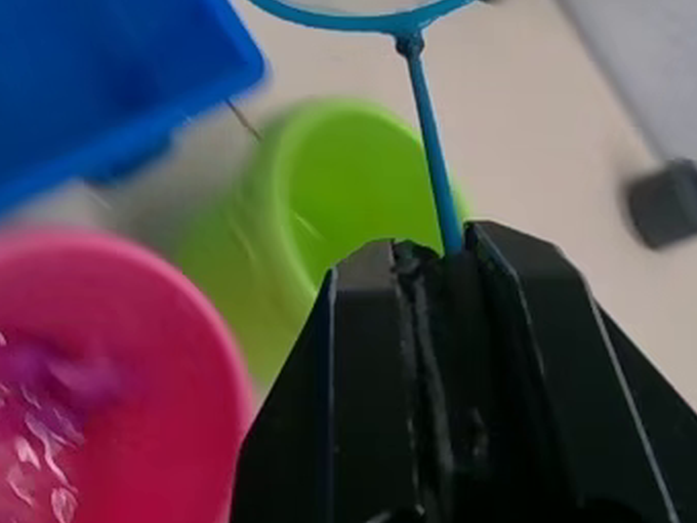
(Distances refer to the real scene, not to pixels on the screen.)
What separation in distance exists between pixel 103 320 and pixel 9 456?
5.3 cm

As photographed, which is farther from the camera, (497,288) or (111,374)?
(111,374)

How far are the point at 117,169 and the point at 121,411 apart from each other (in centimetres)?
11.2

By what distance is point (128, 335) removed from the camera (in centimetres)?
27.0

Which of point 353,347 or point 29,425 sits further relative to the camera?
point 29,425

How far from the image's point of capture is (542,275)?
0.243 feet

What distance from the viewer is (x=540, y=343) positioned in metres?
0.07

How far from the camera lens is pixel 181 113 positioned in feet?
0.97

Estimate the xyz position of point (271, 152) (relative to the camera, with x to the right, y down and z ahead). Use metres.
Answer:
(-0.028, -0.041, 0.298)

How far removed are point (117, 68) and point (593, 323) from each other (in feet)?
1.09

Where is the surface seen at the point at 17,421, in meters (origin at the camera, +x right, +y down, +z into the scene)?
(-0.109, 0.053, 0.271)

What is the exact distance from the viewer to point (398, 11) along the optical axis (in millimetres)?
177

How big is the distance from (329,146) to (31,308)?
0.449ft

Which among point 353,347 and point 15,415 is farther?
point 15,415

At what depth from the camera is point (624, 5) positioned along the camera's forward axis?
0.68m

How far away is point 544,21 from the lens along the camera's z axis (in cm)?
65.1

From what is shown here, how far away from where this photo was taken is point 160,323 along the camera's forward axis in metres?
0.26

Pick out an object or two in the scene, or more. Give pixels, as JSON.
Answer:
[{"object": "green bucket", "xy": [320, 216]}]
